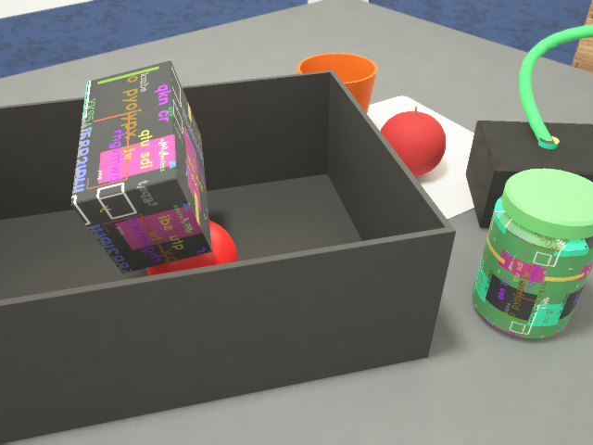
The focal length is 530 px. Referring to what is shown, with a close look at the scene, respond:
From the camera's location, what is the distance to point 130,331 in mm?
311

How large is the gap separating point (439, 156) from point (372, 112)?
0.589ft

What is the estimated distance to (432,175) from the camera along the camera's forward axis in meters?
0.592

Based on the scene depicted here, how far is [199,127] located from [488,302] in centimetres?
30.8

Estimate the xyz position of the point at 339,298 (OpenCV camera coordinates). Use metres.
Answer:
(0.027, 0.047, 0.336)

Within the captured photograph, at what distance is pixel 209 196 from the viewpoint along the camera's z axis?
56.1 centimetres

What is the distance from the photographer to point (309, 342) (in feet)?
1.167

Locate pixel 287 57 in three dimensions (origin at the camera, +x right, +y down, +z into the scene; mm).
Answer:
(-15, -271, 881)

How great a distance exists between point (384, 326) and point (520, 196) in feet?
0.422

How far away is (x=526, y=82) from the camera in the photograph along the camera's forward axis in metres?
0.528

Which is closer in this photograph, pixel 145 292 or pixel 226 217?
pixel 145 292

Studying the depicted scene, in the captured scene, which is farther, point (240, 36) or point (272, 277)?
point (240, 36)

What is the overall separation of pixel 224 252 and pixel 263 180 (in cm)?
18.6

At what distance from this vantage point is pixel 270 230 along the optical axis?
0.514 metres

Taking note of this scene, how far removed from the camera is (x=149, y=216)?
0.343m

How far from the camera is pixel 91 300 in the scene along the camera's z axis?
291 mm
